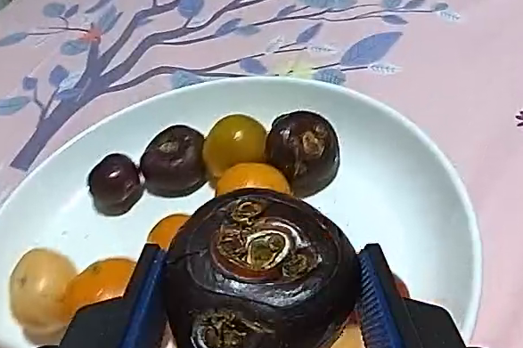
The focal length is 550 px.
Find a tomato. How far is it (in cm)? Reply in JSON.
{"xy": [239, 138], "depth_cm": 28.8}
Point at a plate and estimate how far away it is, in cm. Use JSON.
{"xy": [396, 190], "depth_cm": 26.7}
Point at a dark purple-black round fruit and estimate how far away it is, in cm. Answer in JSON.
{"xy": [115, 182], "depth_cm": 30.1}
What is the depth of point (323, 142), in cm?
28.4
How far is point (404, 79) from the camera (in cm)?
36.2
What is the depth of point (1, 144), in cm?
40.3
